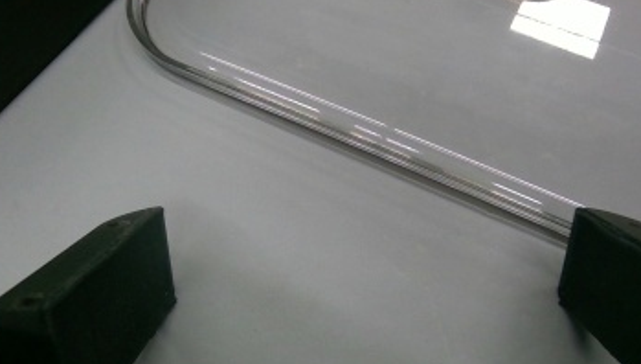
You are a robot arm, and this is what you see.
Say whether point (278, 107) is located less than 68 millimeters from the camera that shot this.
No
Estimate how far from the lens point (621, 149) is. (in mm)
144 millimeters
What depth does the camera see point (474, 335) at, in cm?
12.2 centimeters
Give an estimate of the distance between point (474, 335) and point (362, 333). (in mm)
35 millimeters
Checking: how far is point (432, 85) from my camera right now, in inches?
6.3 inches
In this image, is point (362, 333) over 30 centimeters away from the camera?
No
